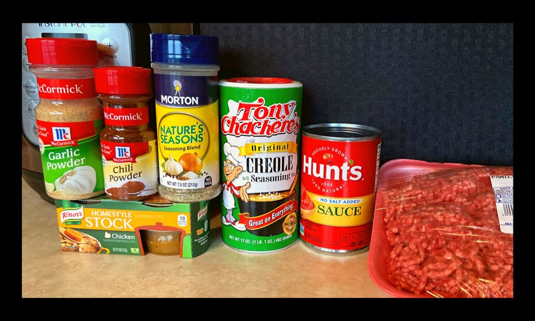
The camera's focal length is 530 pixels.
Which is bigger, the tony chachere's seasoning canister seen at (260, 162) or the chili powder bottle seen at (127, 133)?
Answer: the tony chachere's seasoning canister
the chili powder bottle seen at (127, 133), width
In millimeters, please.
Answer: about 47 mm
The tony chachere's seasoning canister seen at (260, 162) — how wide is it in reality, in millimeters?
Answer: about 71 mm
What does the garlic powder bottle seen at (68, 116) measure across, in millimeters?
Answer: about 59 mm
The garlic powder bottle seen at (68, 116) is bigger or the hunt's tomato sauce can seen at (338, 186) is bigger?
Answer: the garlic powder bottle
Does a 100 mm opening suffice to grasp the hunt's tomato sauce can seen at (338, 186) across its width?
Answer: yes
